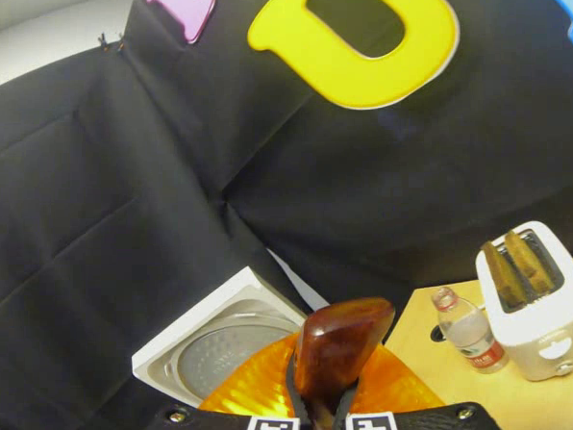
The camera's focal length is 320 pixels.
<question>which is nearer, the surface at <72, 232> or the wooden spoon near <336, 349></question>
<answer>It looks like the wooden spoon near <336, 349> is nearer.</answer>
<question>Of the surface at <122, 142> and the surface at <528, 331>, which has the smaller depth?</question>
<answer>Pretty sure it's the surface at <528, 331>.</answer>
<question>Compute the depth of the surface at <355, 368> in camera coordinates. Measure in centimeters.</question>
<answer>Looks like 8.7 cm.</answer>
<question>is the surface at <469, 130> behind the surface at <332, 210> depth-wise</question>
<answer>No.</answer>
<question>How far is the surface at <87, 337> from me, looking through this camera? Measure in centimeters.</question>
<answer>Roughly 75.9 cm.</answer>
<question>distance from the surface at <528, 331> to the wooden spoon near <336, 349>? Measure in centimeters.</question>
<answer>roughly 30.5 cm</answer>
